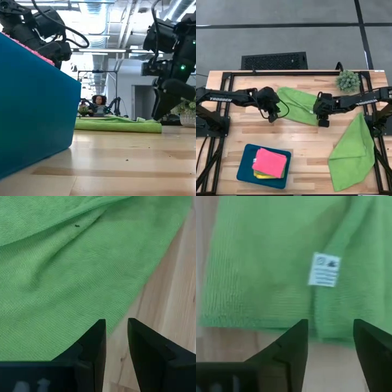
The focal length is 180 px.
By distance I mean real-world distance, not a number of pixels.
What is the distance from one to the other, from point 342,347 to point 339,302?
1.44 inches

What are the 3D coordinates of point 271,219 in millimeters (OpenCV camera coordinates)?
(-16, -56, 136)

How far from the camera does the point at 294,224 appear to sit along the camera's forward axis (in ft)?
0.449

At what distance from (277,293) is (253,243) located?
0.040 metres

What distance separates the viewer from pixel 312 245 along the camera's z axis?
13.6cm

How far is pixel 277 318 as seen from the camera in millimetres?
127

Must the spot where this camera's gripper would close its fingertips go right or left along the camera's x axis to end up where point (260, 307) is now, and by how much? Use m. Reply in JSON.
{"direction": "left", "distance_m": 0.046}

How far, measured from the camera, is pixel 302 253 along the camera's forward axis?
0.442ft

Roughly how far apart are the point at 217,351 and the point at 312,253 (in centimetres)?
9.7

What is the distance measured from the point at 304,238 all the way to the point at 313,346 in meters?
0.083

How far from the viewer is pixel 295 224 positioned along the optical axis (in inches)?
5.40

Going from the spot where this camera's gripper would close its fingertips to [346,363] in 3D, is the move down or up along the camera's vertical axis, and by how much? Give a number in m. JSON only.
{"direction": "down", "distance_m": 0.036}

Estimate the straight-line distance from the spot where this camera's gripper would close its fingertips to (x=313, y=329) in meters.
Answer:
0.025

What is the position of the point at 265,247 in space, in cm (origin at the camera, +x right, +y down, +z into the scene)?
(-2.1, -3.4, 13.4)

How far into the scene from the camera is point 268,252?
133mm

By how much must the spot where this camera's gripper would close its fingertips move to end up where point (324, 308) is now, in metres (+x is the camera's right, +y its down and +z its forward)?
(-0.001, -0.008, 0.020)

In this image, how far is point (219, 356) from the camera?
0.127m

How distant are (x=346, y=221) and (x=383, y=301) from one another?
6.9cm

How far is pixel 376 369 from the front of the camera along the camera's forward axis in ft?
0.238

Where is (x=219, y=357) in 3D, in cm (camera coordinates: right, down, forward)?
(-5.1, 4.4, 12.7)

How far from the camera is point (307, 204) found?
5.47 inches

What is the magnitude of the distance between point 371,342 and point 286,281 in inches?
2.95
